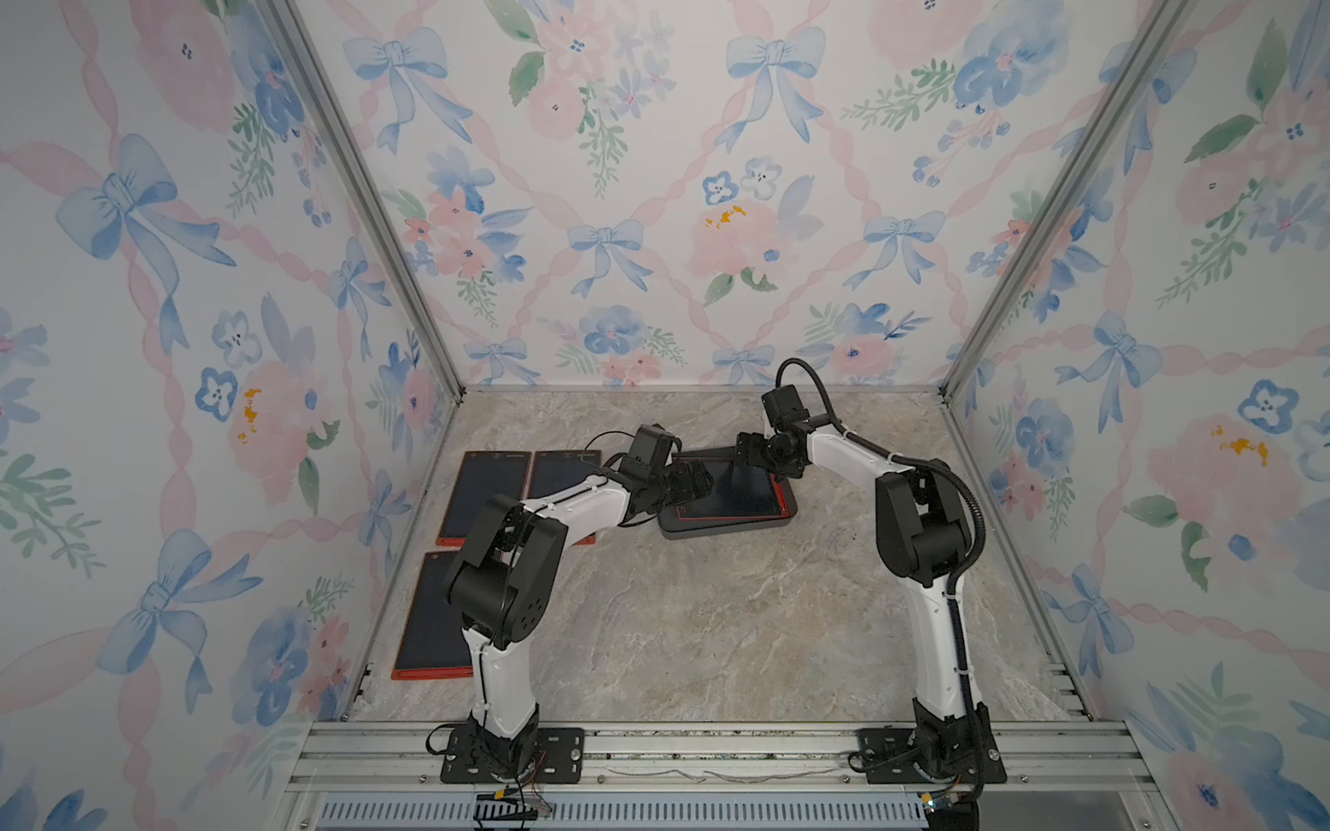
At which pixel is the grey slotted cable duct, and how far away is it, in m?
(327, 809), 0.720 m
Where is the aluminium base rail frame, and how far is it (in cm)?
(622, 760), 76.7 cm
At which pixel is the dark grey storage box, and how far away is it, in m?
(667, 521), 0.990 m
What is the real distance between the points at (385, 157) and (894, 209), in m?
0.885
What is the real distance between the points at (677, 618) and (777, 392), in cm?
42.5
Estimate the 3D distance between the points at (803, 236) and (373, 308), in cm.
80.5
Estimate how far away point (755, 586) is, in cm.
92.9
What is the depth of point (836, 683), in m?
0.824
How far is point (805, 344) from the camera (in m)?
1.172
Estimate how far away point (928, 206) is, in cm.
93.1
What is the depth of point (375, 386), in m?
0.951
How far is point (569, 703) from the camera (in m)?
0.803
